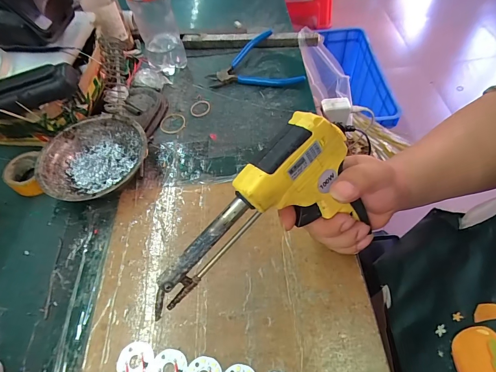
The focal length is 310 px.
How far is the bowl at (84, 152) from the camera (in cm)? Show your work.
Opposite edges: (40, 184), (144, 131)
Actual span across the view ≈ 14.4 cm
Span in the image = √((144 − 40)² + (184 − 131)²) = 117 px
Depth = focal length × actual span / span in the image = 310 × 14.4 / 117 = 38.2 cm
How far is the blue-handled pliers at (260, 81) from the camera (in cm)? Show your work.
Opposite edges: (207, 77), (305, 77)
Actual span across the view ≈ 16.0 cm
Span in the image = 305 − 207 = 98 px
Depth = focal length × actual span / span in the image = 310 × 16.0 / 98 = 50.6 cm
